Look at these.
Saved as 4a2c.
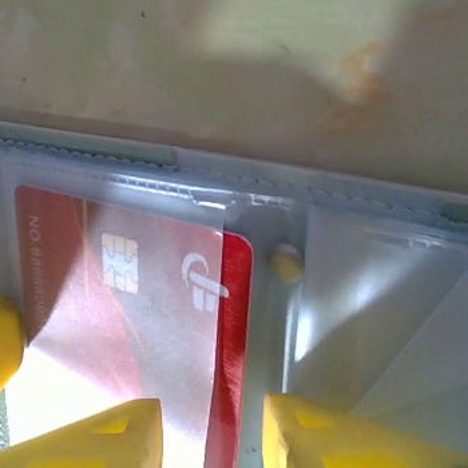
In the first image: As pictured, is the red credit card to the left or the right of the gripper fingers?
left
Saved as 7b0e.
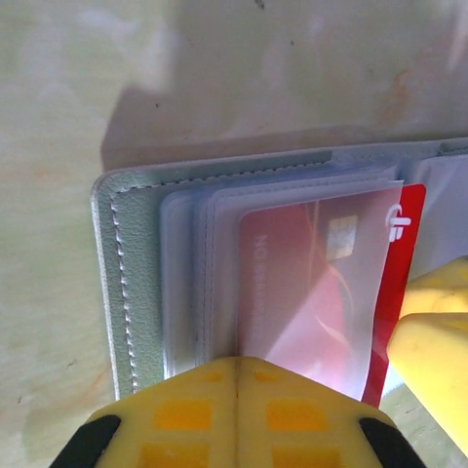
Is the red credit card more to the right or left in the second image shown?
right
